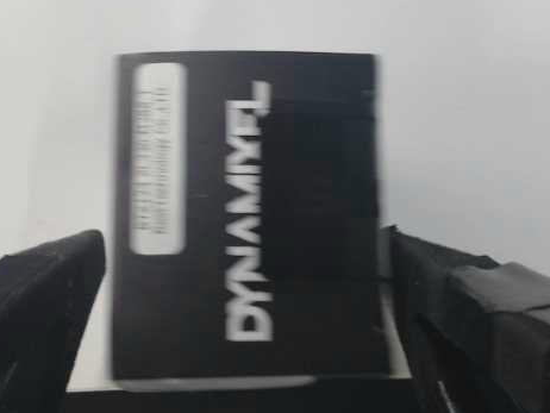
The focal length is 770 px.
(1) Where along the depth axis is the surface at (201,299), counting from the camera? Reply in plain English.
Solution: The camera is 12.6 centimeters from the surface at (201,299).
(2) Depth to the surface at (300,81), please. Reply in plain English.
Solution: Maybe 13.8 centimeters.
(3) what's the real distance the surface at (132,189) to the surface at (300,81)
Reply in plain English.
Solution: I'd say 3.5 centimeters.
